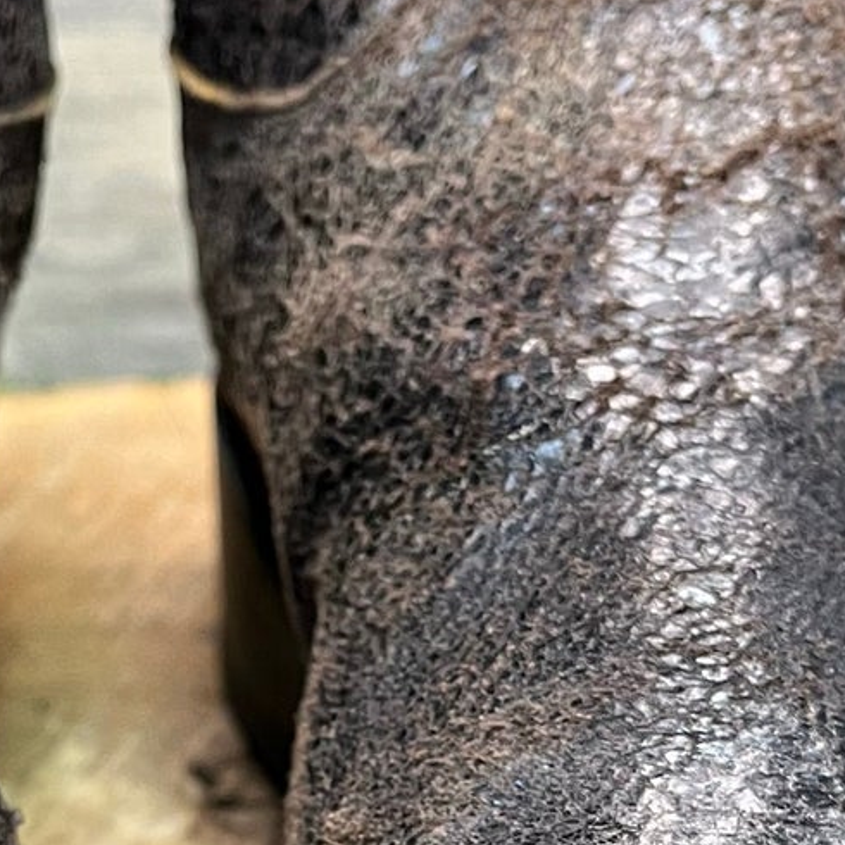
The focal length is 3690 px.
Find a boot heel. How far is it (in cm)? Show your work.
Location: (254, 607)
Opposite edges: (225, 407), (280, 787)
Size in pixels = √((280 − 225)² + (787 − 407)²) = 384 px
Actual size ≈ 4.8 cm
Depth = focal length × actual size ÷ size in pixels = 3690 × 4.8 ÷ 384 = 46.1 cm
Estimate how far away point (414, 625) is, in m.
0.373
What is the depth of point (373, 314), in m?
0.386
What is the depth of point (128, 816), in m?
0.477
